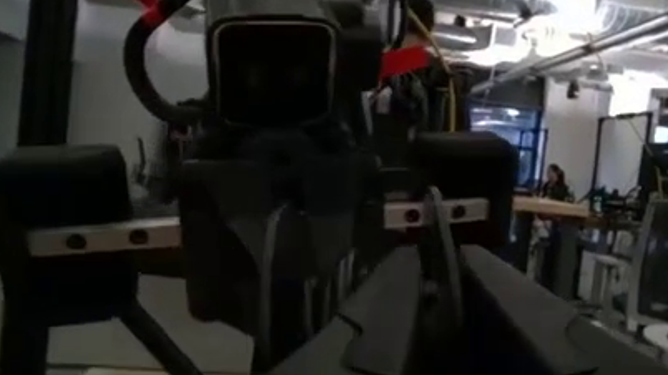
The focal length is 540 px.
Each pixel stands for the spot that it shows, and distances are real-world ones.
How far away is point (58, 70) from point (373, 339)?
589 mm

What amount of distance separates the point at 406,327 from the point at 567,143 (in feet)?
18.000

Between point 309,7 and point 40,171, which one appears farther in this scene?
point 309,7

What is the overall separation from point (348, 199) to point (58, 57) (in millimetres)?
492

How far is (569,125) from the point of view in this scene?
5051 mm

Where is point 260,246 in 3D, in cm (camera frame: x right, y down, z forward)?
(-2.4, 2.0, 18.5)

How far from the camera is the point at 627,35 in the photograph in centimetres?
427.1

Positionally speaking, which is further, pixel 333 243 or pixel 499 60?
pixel 499 60

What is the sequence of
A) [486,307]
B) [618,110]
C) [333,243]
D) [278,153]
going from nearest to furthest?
1. [486,307]
2. [333,243]
3. [278,153]
4. [618,110]

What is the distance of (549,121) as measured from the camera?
5069 mm

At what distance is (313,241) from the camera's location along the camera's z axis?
17.1cm

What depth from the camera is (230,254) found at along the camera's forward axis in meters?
0.192

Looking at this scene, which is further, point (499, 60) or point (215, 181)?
point (499, 60)

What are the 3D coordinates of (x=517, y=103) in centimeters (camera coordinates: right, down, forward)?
(181.6, -82.6, 515.8)

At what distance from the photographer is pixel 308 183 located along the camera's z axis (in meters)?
0.188

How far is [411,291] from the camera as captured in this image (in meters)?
0.080

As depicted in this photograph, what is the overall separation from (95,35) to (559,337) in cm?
571.8

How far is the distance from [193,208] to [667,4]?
4831 mm

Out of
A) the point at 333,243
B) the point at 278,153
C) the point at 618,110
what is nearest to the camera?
the point at 333,243

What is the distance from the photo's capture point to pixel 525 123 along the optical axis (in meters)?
5.118

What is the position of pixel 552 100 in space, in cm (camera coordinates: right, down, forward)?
(214.3, -85.2, 508.2)

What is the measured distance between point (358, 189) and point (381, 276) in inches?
4.04

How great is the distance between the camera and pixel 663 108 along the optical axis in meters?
4.771
